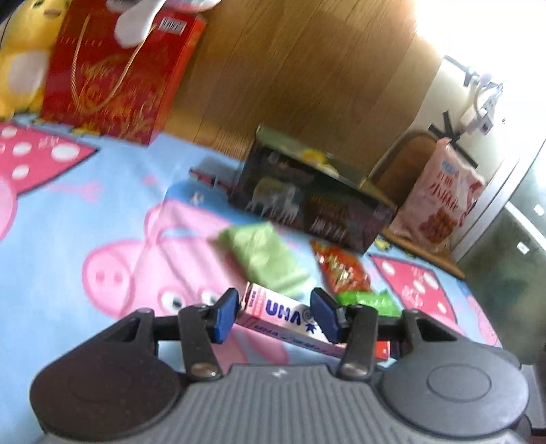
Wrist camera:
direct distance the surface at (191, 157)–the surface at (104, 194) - 6.5 inches
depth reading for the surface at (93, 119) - 10.2 inches
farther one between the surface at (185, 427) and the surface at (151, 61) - the surface at (151, 61)
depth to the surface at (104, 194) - 7.8 inches
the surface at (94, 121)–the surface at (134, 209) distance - 7.7 inches
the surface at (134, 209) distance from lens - 8.1 inches
